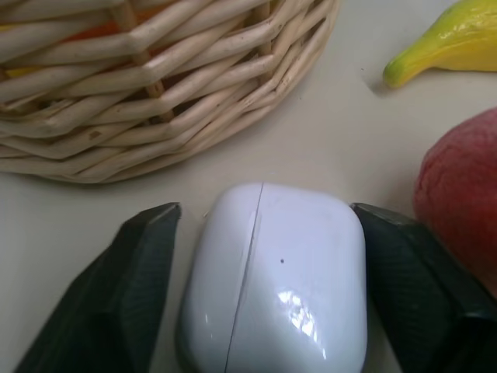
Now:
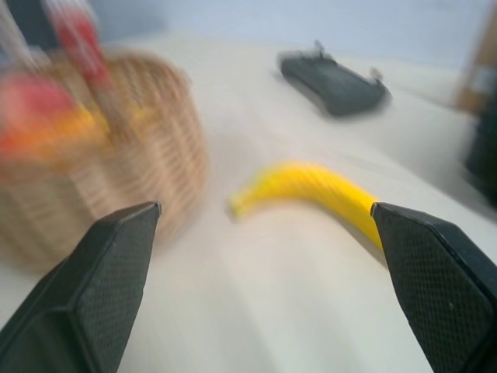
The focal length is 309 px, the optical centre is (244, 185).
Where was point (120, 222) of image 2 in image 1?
on the gripper
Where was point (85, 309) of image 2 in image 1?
on the gripper
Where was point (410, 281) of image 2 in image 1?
on the gripper
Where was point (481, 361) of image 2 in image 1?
on the gripper
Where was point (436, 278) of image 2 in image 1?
on the gripper
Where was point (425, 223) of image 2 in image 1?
on the gripper
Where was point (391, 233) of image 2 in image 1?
on the gripper
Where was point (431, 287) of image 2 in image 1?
on the gripper
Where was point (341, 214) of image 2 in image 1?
out of view
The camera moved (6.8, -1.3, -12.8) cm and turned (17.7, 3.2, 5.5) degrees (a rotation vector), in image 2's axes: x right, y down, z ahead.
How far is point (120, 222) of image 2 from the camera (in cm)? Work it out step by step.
Match in image 1: it moves with the camera, so can't triangulate
Depth by eye ≈ 7.3 cm
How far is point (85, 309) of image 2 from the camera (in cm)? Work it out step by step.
Match in image 1: it moves with the camera, so can't triangulate
Depth by eye ≈ 5.7 cm
